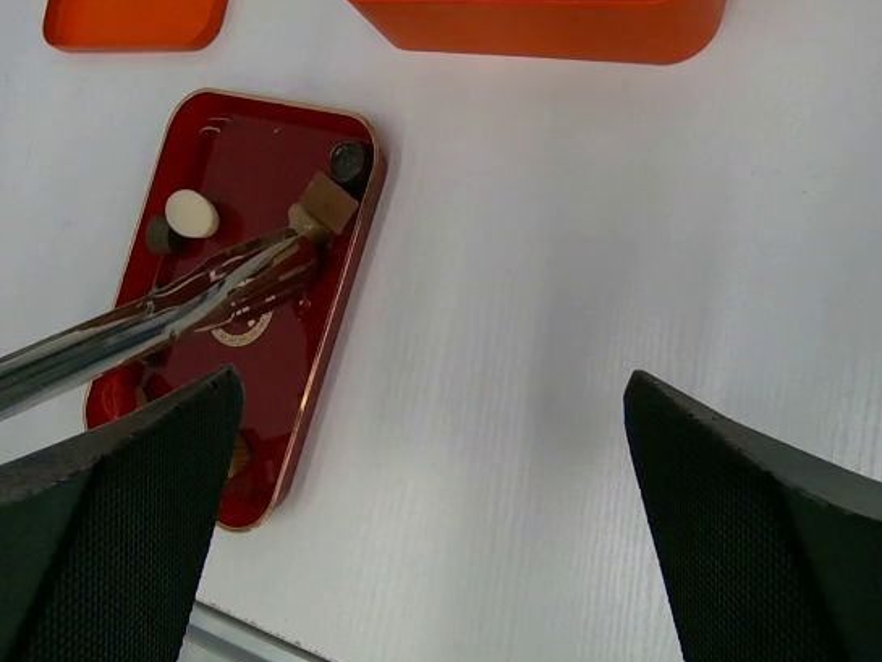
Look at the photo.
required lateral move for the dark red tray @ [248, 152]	left
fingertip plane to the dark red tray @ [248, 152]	0.246 m
